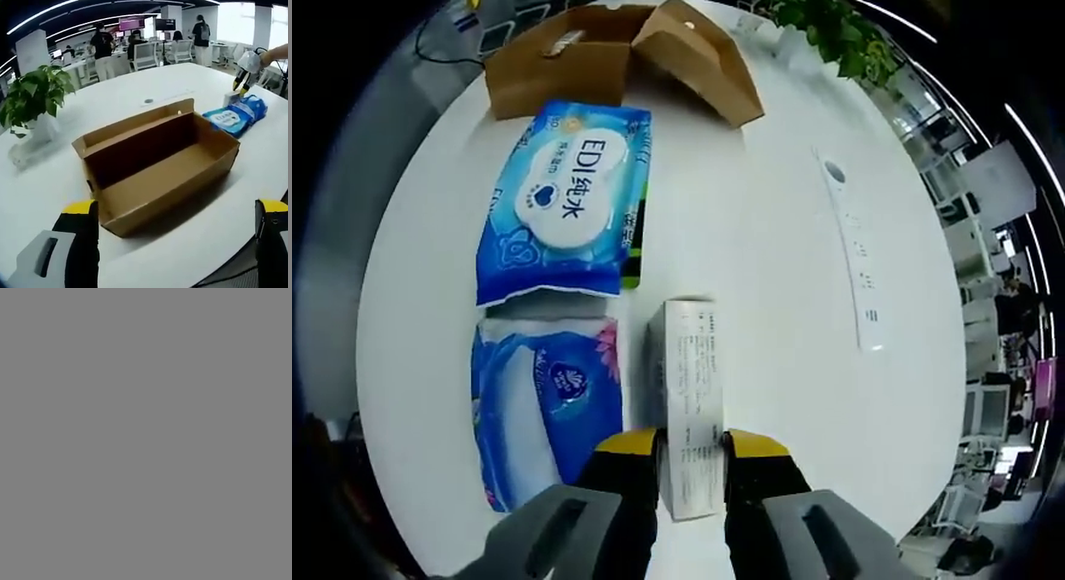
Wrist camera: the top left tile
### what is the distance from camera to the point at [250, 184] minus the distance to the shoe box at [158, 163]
That's about -0.100 metres.

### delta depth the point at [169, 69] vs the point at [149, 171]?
It's 0.667 metres deeper.

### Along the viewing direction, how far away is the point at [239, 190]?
Close to 0.259 metres.

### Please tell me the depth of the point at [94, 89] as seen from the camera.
Roughly 0.920 metres from the viewpoint.

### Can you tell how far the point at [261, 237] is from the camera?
0.057 metres from the camera.

